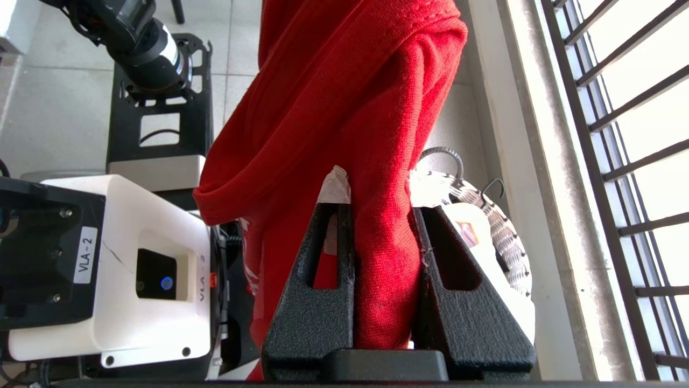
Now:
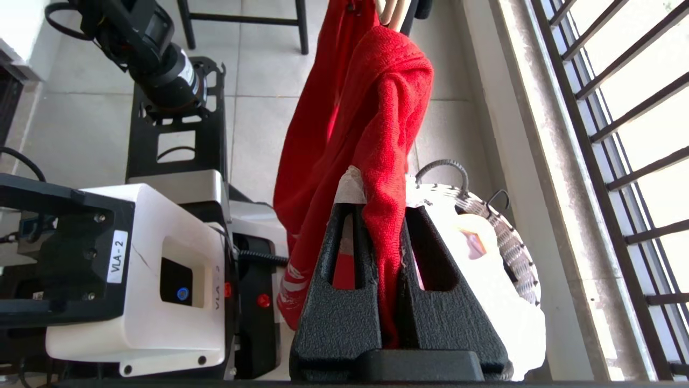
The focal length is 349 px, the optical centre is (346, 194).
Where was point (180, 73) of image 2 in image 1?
[161, 51]
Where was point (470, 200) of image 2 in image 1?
[465, 188]
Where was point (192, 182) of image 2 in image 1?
[176, 168]
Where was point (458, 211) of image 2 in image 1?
[453, 200]
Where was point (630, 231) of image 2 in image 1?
[623, 223]
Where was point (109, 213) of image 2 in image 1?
[75, 208]
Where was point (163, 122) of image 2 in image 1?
[146, 103]
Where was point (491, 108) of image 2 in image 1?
[489, 93]
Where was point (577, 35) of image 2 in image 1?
[581, 19]
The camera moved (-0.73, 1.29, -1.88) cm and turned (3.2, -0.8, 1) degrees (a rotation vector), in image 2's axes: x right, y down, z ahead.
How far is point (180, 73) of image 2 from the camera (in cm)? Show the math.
In image 1: (161, 51)
Lens distortion: small
Without the rotation = (161, 51) rotated by (-3.2, 0.8, -1) degrees = (169, 77)
Parallax in x = 169 - 180 = -11 px
Pixels from centre = 169 - 346 = -177 px
Depth = (focal length * move right - pixels from centre * move ahead) / parallax = (349 * (-0.73) - (-177) * (-1.88)) / (-11) = (-254.77 - 332.76) / (-11) = -587.53 / (-11) = 53.4 cm
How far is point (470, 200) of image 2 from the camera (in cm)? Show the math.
In image 1: (465, 188)
Lens distortion: small
Without the rotation = (465, 188) rotated by (-3.2, 0.8, -1) degrees = (471, 205)
Parallax in y = 205 - 200 = 5 px, too small to triangulate
Depth ≈ 77.7 cm
